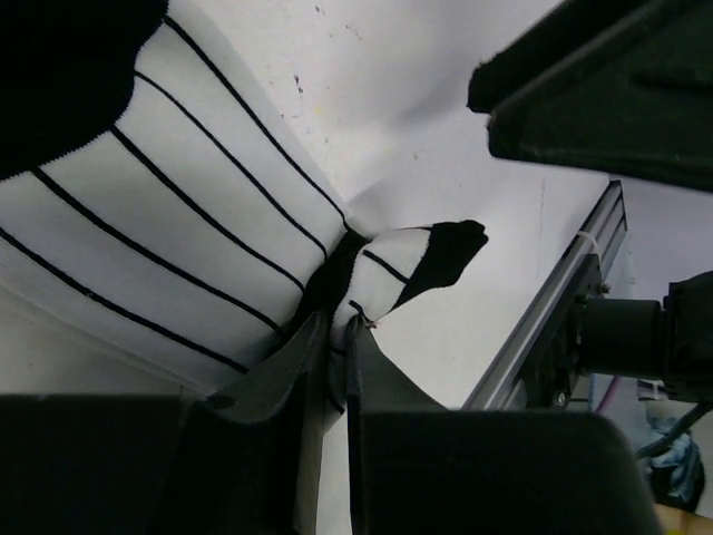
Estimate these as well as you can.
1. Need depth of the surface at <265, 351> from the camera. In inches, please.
Approximately 5.5 in.
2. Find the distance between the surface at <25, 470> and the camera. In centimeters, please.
Around 3.1 cm.
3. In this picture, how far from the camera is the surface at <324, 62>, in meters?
0.160 m, roughly.
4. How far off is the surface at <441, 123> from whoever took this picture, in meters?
About 0.223 m from the camera.
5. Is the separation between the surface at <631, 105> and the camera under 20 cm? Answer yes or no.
yes
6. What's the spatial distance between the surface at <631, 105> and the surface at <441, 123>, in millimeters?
Approximately 127 mm.
